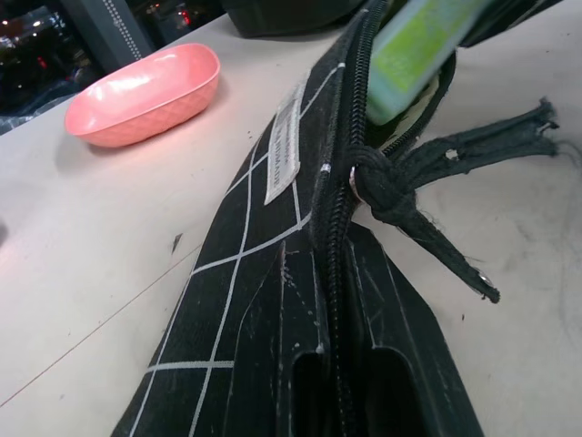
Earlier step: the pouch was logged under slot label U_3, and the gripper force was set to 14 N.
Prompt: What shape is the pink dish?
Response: Oval

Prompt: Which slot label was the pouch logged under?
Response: U_3

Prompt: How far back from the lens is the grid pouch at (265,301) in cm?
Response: 6.8 centimetres.

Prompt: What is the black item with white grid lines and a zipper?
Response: A zippered pouch

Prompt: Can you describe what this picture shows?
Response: A black zippered pouch with white grid lines lies on a pale surface with a green item sticking out of its opening, and a pink dish sits nearby.

